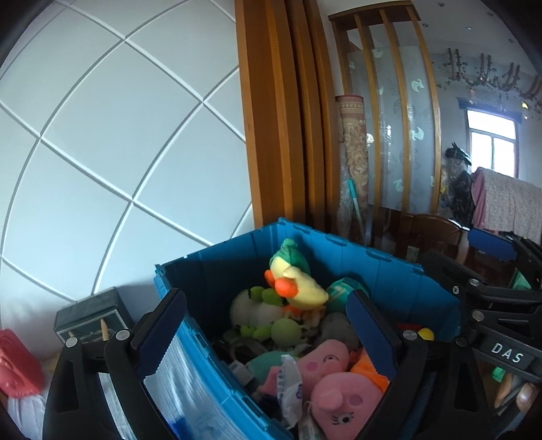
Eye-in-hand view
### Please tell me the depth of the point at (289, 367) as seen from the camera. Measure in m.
0.233

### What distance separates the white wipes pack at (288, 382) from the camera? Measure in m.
0.216

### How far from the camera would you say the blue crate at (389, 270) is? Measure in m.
0.391

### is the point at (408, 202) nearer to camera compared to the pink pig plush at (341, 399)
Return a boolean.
False

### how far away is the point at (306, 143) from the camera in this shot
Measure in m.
0.823

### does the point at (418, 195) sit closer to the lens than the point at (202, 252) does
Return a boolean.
False

